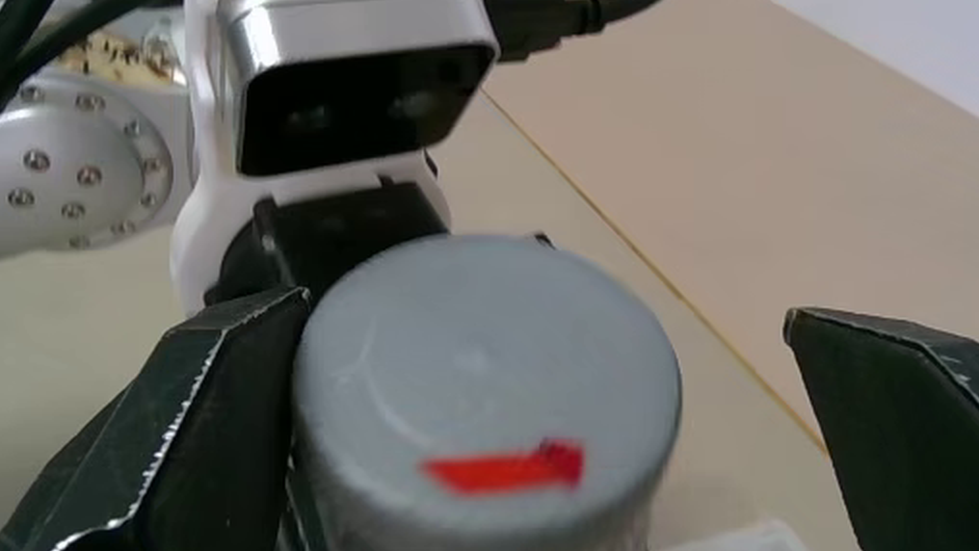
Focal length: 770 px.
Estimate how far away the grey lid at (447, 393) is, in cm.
8.8
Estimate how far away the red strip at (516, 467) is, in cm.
8.1
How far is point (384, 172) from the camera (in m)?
0.158
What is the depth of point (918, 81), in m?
0.682
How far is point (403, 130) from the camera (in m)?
0.141
